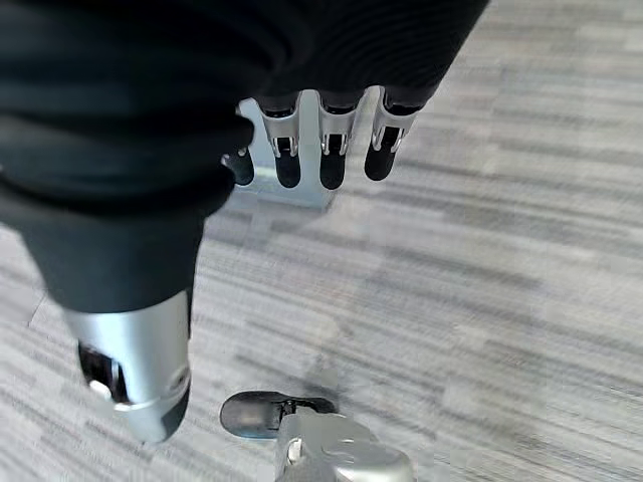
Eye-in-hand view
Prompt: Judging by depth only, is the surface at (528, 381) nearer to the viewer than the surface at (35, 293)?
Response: Yep

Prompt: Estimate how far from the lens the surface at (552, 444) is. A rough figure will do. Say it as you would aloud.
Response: Four hundred eighty-five millimetres

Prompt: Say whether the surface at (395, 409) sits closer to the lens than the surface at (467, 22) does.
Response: Nope

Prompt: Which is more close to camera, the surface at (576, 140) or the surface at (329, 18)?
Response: The surface at (329, 18)

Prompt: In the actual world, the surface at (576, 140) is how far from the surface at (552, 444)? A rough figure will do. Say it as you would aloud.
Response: Five hundred sixty-five millimetres

